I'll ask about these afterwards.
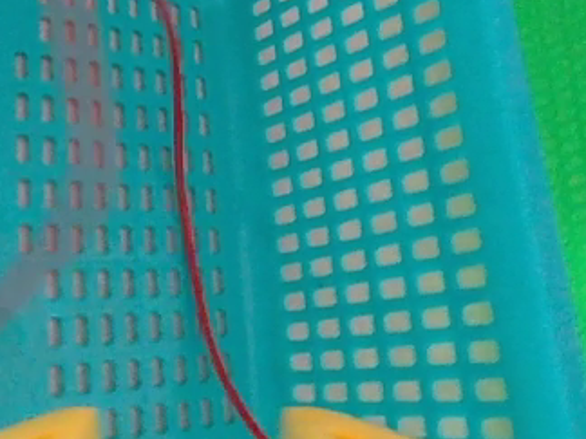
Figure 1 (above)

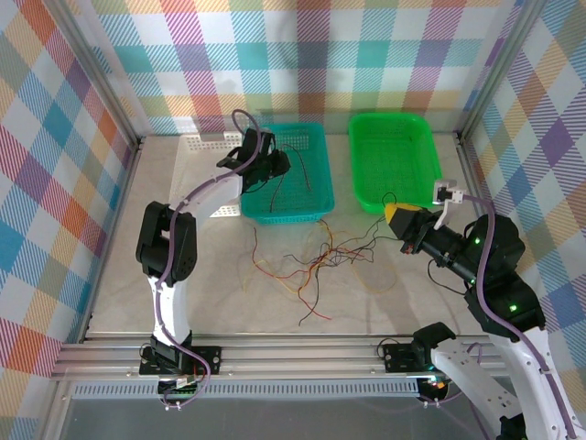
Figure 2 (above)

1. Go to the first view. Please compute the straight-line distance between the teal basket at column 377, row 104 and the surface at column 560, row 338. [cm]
8.9
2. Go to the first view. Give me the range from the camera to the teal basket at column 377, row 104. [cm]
23.8
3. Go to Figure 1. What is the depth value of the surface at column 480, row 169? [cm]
21.3
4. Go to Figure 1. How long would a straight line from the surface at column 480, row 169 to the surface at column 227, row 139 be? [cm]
9.9
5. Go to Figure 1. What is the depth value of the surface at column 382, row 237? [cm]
23.5
